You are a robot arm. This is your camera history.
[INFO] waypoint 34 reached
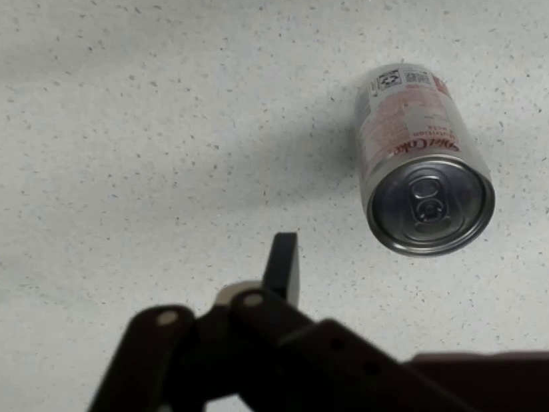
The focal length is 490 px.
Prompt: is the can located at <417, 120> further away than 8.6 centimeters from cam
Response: Yes.

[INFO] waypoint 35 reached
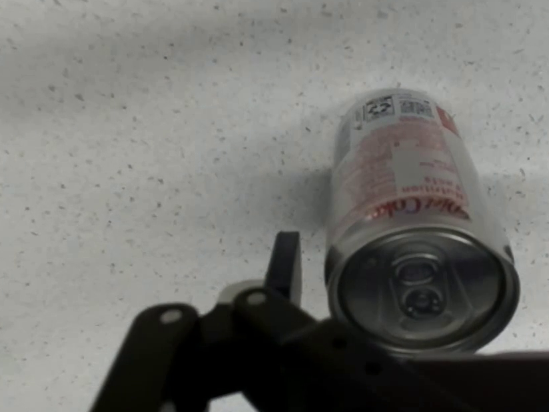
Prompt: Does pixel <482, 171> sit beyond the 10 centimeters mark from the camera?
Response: Yes.

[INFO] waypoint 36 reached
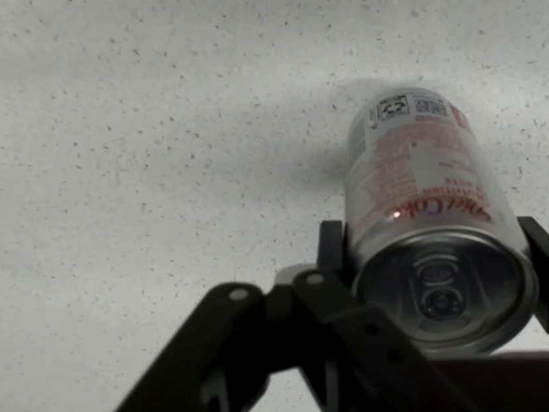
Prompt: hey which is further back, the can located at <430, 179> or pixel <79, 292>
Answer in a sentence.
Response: Pixel <79, 292> is the more distant one.

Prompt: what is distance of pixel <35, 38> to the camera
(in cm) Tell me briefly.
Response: Estimated at 26.5 centimeters.

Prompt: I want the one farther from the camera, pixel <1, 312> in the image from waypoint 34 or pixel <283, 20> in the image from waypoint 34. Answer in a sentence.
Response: My answer is pixel <1, 312> in the image from waypoint 34.

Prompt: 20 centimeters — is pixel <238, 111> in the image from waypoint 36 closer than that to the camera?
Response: No.

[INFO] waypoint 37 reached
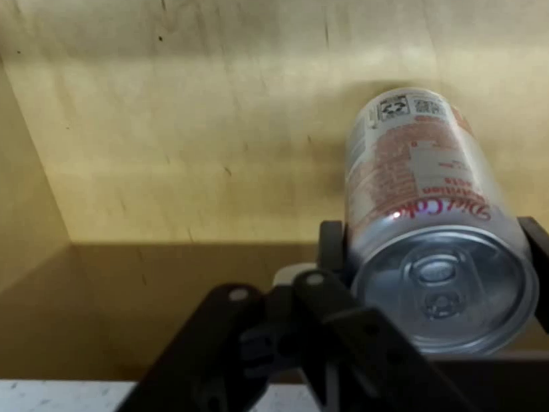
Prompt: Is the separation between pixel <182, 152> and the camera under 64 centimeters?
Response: Yes.

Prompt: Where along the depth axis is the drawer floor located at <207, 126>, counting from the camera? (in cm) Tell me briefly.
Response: Depth: 25.4 centimeters.

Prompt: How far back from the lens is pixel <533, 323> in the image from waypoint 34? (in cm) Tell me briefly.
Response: Approximately 37.8 centimeters.

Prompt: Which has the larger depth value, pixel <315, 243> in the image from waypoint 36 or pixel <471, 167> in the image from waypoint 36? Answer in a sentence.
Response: The more distant is pixel <315, 243> in the image from waypoint 36.

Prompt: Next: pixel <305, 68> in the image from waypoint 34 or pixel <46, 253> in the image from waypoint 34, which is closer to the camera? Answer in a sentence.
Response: Pretty sure it's pixel <305, 68> in the image from waypoint 34.

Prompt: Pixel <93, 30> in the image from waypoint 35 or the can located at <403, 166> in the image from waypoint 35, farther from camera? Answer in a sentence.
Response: Pixel <93, 30> in the image from waypoint 35 is further.

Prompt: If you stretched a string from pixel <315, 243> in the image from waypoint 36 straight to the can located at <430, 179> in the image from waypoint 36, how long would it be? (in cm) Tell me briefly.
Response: Looks like 16.4 centimeters.

